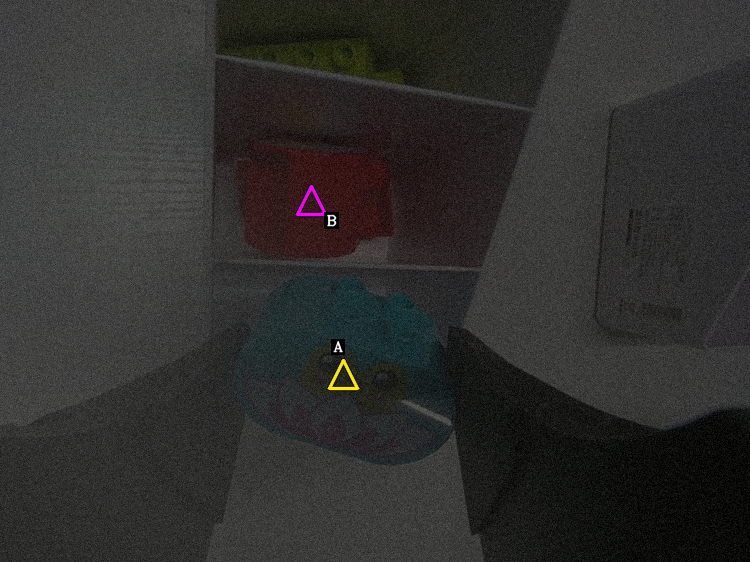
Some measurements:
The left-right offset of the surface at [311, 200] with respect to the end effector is 0.4 inches left.
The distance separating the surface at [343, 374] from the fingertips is 1.4 inches.
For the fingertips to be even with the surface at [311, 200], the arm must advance 1.0 inches.
